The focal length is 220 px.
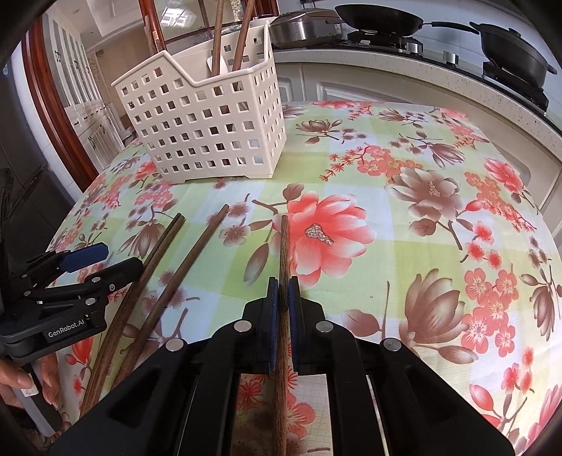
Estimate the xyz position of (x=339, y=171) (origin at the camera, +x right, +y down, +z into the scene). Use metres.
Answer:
(0.055, -0.059, 0.201)

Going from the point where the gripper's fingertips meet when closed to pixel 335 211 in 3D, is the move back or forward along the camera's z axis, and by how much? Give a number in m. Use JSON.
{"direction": "forward", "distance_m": 0.039}

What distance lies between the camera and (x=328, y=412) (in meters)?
0.08

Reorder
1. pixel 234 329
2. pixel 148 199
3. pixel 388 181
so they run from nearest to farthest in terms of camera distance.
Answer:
pixel 234 329
pixel 388 181
pixel 148 199

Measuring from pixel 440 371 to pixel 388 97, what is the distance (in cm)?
53.2

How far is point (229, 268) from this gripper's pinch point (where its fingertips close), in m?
0.04

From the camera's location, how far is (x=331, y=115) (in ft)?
0.97

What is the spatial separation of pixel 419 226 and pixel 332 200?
0.248 feet

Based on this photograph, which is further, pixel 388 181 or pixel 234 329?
pixel 388 181

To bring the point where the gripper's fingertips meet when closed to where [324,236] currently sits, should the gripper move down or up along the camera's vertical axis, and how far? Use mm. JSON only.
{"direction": "up", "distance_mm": 33}

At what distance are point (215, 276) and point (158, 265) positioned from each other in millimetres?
60

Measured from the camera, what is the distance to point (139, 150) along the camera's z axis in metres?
0.37

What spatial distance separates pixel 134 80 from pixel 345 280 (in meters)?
0.25

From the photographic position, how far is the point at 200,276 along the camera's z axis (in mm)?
149

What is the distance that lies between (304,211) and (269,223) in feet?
0.10

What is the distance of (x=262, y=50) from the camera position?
160 mm

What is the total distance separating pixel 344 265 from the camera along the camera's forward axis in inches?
5.42

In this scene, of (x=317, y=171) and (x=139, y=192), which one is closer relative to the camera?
(x=317, y=171)

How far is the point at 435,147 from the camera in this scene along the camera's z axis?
212mm

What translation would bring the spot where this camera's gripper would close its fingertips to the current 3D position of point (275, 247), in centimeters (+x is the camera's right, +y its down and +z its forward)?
(-0.6, -2.5, 2.7)

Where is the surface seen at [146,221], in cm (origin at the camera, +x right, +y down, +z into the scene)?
(-14.9, -1.1, 20.4)

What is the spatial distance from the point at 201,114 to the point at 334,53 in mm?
462

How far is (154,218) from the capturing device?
204mm

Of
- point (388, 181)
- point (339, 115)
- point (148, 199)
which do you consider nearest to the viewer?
point (388, 181)

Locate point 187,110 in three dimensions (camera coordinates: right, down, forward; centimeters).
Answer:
(-8.3, -10.6, 15.5)

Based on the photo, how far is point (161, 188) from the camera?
9.54 inches
